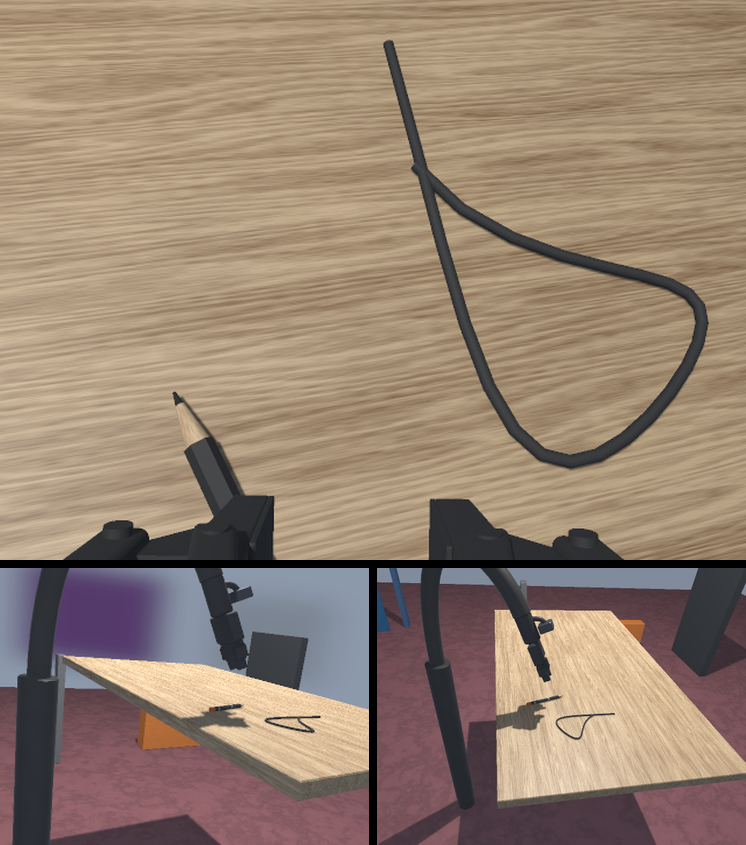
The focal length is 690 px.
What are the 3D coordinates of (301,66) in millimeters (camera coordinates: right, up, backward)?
(-32, 95, -309)

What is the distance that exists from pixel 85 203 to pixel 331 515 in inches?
5.83

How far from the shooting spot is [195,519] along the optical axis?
8.85 inches

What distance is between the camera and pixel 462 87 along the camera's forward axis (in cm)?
32.0

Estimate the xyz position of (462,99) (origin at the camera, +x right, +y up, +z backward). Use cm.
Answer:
(4.1, 8.2, -31.7)

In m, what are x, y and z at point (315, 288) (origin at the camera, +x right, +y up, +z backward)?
(-0.022, -0.003, -0.266)

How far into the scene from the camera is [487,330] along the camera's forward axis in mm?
271

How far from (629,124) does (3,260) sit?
27.5 cm

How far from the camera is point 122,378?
0.785ft

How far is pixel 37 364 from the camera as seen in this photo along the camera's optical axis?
236mm

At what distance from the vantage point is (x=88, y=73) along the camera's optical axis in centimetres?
28.8

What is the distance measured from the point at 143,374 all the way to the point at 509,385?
0.438 ft

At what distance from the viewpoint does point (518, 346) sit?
10.66 inches

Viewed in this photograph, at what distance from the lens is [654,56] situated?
35.0 centimetres

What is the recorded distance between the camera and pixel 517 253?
0.288 meters

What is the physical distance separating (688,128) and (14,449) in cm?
31.6
